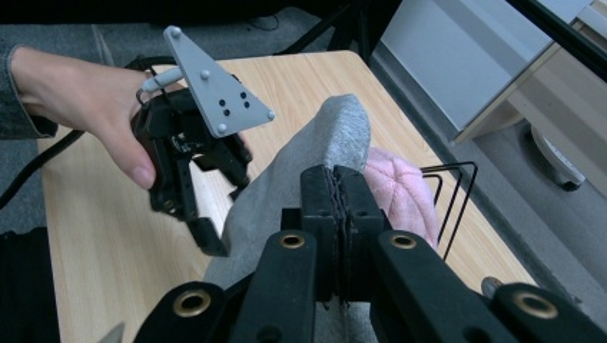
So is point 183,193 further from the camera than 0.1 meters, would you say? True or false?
true
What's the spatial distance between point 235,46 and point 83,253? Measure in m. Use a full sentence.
The vector from point 235,46 to point 83,253 has a length of 1.4 meters.
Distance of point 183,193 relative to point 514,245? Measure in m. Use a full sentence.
A string stretched from point 514,245 to point 183,193 would measure 1.5 meters.
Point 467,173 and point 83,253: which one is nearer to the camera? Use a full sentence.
Looking at point 467,173 and point 83,253, the camera sits closer to point 83,253.
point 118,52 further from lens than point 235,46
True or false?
false
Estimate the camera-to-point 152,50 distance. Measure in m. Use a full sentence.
In camera coordinates, point 152,50 has a depth of 1.3 meters.
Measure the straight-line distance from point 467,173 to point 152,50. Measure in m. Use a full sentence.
The real-world distance between point 467,173 and point 152,50 is approximately 1.5 meters.
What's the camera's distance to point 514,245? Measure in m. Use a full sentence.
Point 514,245 is at a depth of 1.3 meters.
